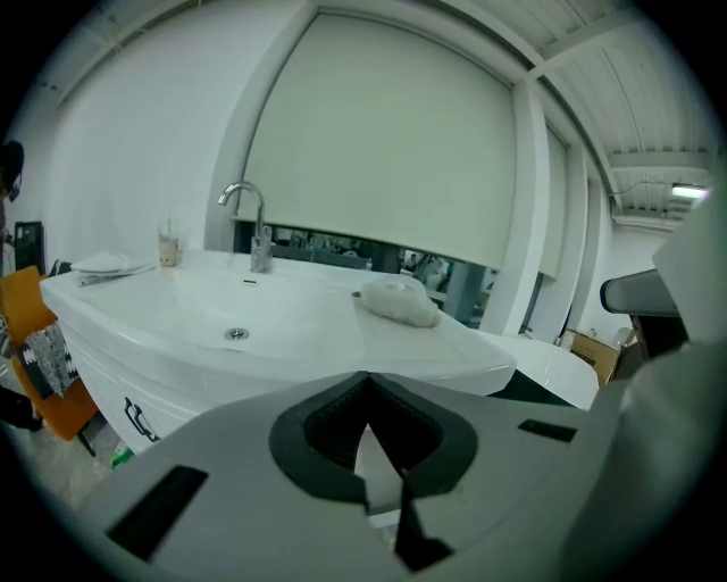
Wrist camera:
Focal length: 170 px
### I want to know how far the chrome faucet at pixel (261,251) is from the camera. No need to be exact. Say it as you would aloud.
forty-six centimetres

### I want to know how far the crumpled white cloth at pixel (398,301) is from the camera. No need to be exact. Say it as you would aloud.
thirty-four centimetres

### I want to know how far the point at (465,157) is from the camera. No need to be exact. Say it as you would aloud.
seventy-four centimetres

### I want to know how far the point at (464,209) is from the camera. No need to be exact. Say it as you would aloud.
eighty-two centimetres

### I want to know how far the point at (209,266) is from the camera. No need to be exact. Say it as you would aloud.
forty-six centimetres

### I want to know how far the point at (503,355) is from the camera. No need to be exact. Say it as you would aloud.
twenty-one centimetres

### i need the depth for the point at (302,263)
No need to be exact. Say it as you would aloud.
fifty-nine centimetres

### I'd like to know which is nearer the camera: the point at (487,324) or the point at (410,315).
the point at (410,315)

